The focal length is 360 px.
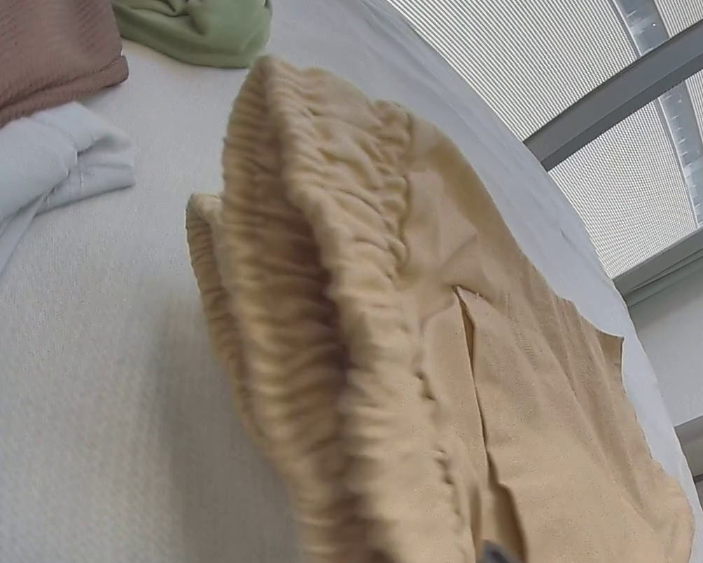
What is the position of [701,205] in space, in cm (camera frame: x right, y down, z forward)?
(172.9, -48.6, 132.9)

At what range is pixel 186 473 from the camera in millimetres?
68

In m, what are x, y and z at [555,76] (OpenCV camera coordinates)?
(0.705, -0.788, 1.141)

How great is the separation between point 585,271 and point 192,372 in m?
0.713

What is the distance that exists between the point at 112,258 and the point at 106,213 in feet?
0.047

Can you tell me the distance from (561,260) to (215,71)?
0.465 metres

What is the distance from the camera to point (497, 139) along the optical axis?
26.73 inches

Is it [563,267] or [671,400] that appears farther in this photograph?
[671,400]

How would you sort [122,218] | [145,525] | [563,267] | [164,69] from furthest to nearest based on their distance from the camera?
[563,267]
[164,69]
[122,218]
[145,525]

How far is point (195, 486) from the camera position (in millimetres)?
67

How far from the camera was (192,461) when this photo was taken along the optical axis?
0.071 metres

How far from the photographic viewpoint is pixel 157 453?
67 millimetres

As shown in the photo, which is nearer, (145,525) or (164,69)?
(145,525)

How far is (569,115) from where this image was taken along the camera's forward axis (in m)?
1.227

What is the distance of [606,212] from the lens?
145.7 cm

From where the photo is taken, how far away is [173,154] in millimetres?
116

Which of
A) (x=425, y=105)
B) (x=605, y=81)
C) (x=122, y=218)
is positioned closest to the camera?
(x=122, y=218)

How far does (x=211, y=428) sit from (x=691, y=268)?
2.235m

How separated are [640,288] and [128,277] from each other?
220.0cm

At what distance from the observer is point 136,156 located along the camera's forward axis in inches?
4.16

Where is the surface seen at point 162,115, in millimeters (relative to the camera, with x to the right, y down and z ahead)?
(-68, -60, 122)

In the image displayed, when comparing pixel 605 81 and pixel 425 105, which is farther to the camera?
pixel 605 81

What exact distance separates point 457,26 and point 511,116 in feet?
1.346
